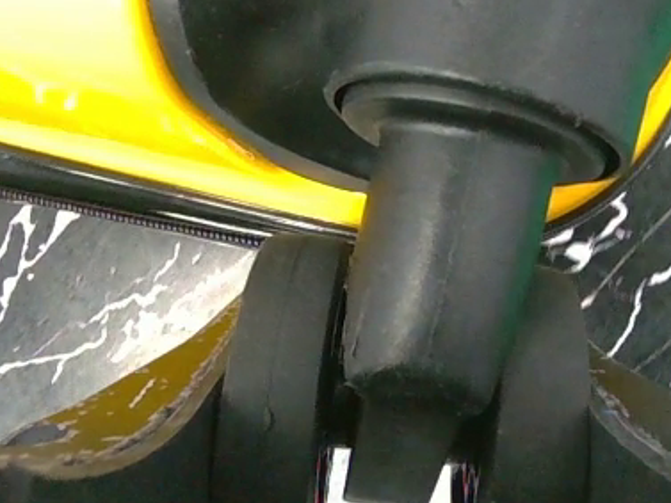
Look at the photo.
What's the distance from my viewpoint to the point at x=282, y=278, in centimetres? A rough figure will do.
11
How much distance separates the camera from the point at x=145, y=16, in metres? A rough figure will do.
0.10
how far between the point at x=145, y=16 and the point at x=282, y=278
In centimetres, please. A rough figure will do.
4
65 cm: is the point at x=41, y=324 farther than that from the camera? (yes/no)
no
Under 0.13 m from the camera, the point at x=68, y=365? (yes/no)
no
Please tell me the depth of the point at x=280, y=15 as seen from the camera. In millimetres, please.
89
